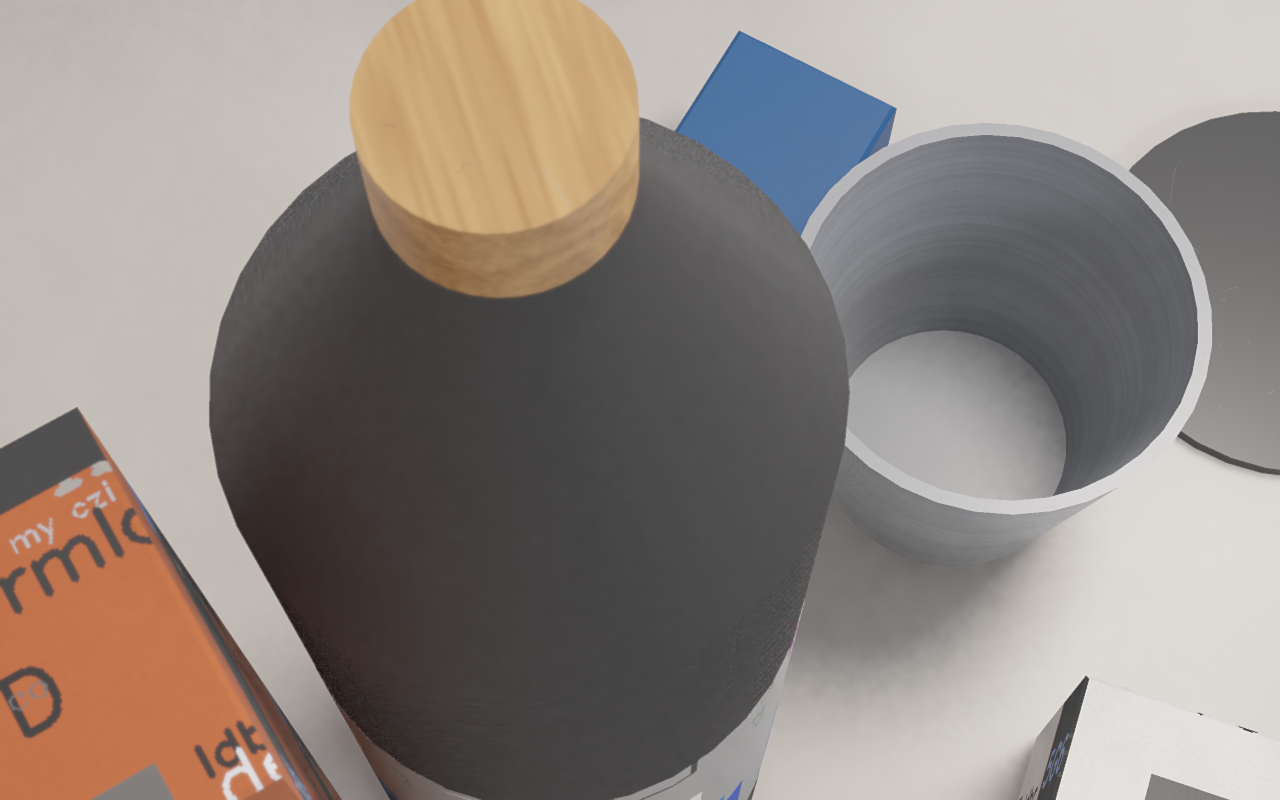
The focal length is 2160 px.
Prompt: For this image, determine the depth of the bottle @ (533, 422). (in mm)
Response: 250 millimeters.

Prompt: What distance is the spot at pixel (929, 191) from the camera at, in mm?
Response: 495 millimeters.

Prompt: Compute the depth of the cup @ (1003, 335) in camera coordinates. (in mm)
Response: 543 millimeters.

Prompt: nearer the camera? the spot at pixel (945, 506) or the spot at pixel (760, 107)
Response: The spot at pixel (945, 506).

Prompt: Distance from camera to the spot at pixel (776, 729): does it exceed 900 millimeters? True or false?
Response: False.

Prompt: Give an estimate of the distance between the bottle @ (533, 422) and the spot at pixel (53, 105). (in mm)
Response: 365 millimeters.

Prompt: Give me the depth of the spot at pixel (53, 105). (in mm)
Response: 576 millimeters.

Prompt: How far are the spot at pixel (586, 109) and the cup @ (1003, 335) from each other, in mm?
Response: 334 millimeters.

